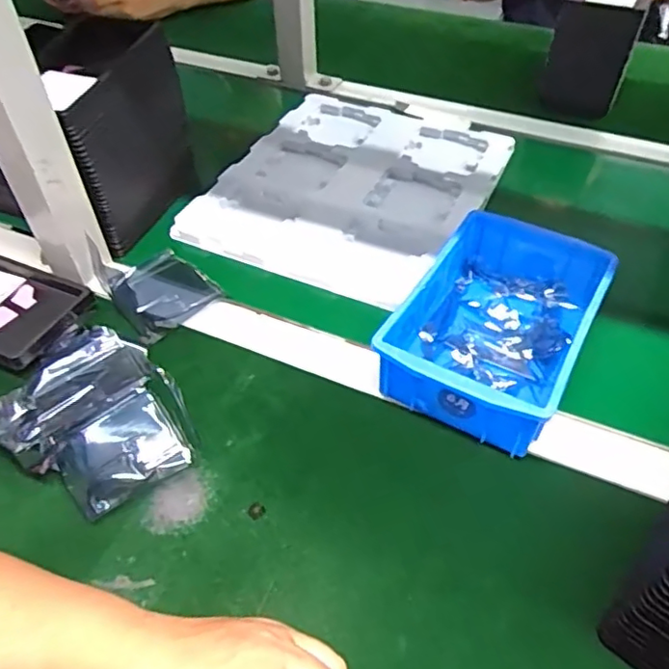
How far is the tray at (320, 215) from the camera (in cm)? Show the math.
Edges: (170, 234), (512, 139)
Actual span ≈ 39.2 cm
Apparent span = √((512 − 170)² + (234 − 139)²) = 355 px
Focal length ≈ 590 px
Distance = focal length × actual span / apparent span = 590 × 39.2 / 355 = 65.1 cm
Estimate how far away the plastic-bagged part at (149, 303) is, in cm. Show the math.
Edges: (95, 254), (157, 341)
Actual span ≈ 9.9 cm
Apparent span = √((157 − 95)² + (341 − 254)²) = 107 px
Distance = focal length × actual span / apparent span = 590 × 9.9 / 107 = 54.6 cm
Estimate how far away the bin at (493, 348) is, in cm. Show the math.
Edges: (530, 224), (441, 423)
Actual span ≈ 17.5 cm
Apparent span = √((530 − 441)² + (423 − 224)²) = 218 px
Distance = focal length × actual span / apparent span = 590 × 17.5 / 218 = 47.4 cm
